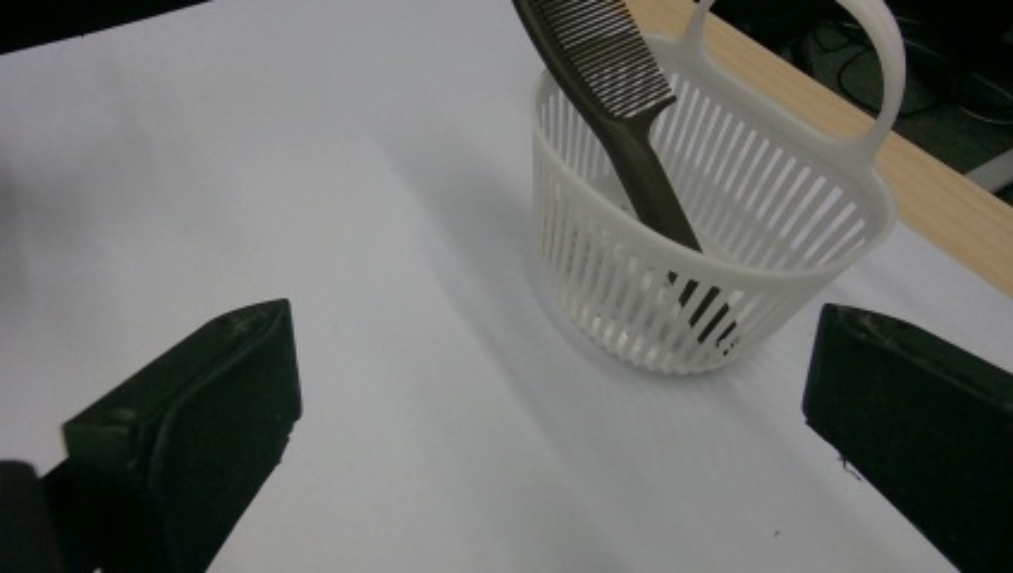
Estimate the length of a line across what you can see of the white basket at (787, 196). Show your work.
True size ≈ 12.6 cm
Opposite edges: (720, 68), (720, 364)
Size in pixels = 364 − 68 = 296 px
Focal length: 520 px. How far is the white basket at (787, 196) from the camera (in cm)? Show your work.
Distance from the camera = focal length × true size ÷ size in pixels = 520 × 12.6 ÷ 296 = 22.1 cm
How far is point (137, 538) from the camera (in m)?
0.05
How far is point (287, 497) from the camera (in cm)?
21.1
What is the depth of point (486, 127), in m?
0.34
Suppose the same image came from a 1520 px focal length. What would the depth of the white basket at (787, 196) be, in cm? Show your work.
Distance from the camera = focal length × true size ÷ size in pixels = 1520 × 12.6 ÷ 296 = 64.7 cm
